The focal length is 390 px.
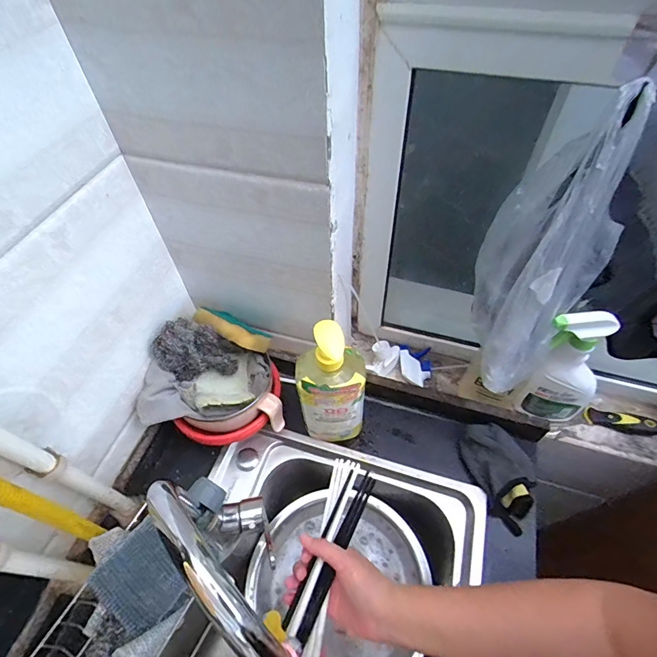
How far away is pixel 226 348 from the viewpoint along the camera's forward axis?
2.105ft

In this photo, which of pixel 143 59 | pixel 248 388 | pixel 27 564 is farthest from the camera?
pixel 248 388

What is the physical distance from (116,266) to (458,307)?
614 millimetres

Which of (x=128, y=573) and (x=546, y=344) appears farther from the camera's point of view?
(x=546, y=344)

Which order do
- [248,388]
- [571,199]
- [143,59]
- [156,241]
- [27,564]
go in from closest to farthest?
[143,59] → [571,199] → [27,564] → [156,241] → [248,388]

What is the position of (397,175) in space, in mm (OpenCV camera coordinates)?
(86, -191, 489)

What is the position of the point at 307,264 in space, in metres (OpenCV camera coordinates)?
(-0.026, -0.082, 0.505)

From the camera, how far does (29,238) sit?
373 mm

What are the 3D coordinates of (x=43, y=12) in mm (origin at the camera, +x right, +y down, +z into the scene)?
(-246, -273, 339)

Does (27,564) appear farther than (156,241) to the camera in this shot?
No

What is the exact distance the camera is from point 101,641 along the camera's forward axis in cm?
39.4

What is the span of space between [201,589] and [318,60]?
395 millimetres

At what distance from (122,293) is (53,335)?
100mm

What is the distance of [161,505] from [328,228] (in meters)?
0.316

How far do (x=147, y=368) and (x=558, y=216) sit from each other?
0.564 meters

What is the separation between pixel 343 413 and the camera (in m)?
0.558

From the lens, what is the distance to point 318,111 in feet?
1.123

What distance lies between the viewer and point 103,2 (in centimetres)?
32.8

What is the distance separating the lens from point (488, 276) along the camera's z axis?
51.0 cm

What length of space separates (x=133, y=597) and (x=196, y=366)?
0.936ft

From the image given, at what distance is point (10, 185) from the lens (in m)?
0.345

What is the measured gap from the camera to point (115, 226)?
46.6 centimetres

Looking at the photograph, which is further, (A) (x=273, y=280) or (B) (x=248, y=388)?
(B) (x=248, y=388)
